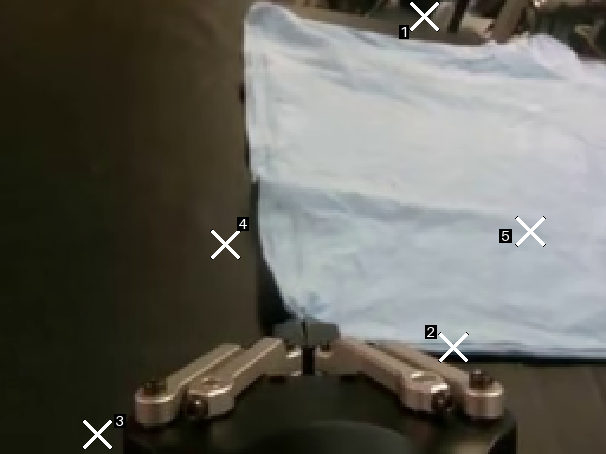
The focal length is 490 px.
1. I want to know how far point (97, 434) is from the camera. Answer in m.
0.186 m
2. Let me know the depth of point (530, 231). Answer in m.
0.340 m
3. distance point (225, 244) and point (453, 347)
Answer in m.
0.132 m
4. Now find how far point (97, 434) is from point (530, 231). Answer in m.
0.289 m
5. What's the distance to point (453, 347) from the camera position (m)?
0.252 m
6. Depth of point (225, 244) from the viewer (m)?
0.274 m
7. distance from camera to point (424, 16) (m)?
3.558 m
